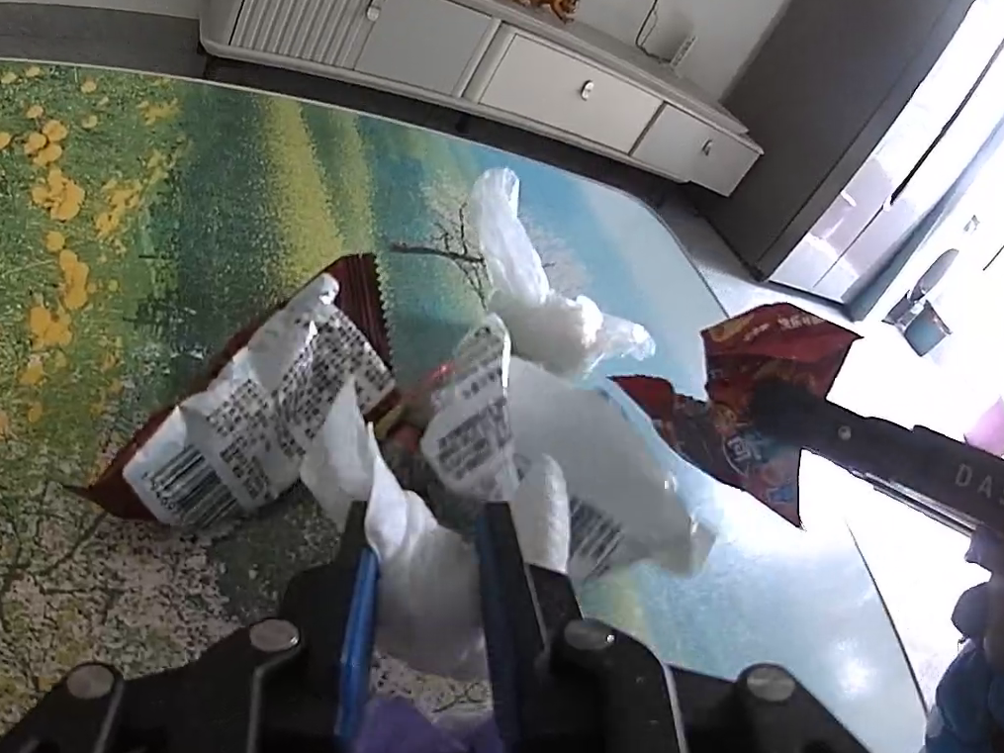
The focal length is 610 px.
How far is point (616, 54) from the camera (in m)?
1.45
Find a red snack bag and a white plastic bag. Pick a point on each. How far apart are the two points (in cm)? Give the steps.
Red snack bag: pixel (772, 342), depth ≈ 18.9 cm
White plastic bag: pixel (563, 333), depth ≈ 23.4 cm
Offset across the image ≈ 6.8 cm
Depth offset = 23.4 - 18.9 = 4.5 cm
Straight-line distance = √(offset across the image² + depth offset²) = √(6.8² + 4.5²) = 8.2 cm
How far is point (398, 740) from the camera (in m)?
0.11
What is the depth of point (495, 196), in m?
0.23
